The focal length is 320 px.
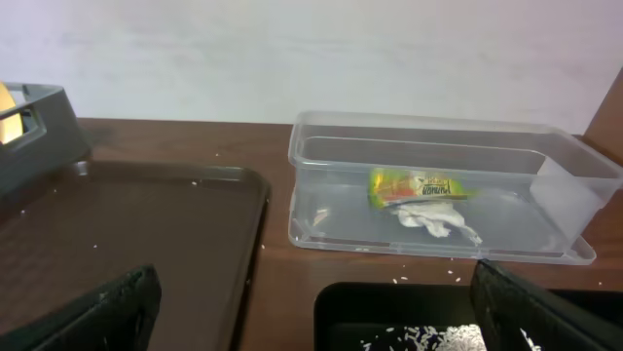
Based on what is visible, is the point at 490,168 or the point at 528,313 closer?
the point at 528,313

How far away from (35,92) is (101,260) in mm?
338

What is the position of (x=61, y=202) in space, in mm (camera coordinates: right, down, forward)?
(-304, 34, 385)

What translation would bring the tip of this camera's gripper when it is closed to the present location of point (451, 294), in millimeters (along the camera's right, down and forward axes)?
(113, 61, 154)

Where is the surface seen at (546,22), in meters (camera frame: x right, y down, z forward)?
(0.379, -0.241, 0.499)

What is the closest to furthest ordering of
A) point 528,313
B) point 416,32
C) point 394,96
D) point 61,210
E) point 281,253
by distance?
point 528,313 < point 281,253 < point 61,210 < point 416,32 < point 394,96

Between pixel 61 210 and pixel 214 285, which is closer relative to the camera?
pixel 214 285

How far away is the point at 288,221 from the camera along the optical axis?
373 mm

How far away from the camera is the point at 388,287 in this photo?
24.7 cm

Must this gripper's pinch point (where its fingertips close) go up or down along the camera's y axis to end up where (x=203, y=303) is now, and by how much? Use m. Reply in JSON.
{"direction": "down", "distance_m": 0.078}

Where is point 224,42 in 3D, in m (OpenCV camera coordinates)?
(-0.143, -0.222, 0.532)

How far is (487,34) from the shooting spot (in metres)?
0.511

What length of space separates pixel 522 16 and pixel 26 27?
81.3 centimetres

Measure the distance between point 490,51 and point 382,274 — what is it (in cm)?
43.7

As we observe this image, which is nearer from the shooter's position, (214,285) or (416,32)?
(214,285)

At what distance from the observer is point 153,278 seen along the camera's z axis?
0.094m

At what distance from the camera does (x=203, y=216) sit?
0.373 metres

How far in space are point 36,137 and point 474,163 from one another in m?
0.575

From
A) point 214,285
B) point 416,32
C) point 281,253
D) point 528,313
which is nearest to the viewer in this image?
point 528,313

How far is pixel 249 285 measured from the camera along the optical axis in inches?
11.65

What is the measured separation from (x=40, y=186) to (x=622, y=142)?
0.890 metres

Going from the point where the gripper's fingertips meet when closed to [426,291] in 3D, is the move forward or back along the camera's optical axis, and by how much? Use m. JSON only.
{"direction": "forward", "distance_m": 0.153}

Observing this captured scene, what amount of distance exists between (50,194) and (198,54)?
0.307 m

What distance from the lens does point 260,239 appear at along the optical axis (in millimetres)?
348

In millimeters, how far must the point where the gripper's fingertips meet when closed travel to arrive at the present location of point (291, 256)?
239

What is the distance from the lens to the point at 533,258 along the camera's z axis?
330 mm

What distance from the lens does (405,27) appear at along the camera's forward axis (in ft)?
1.672
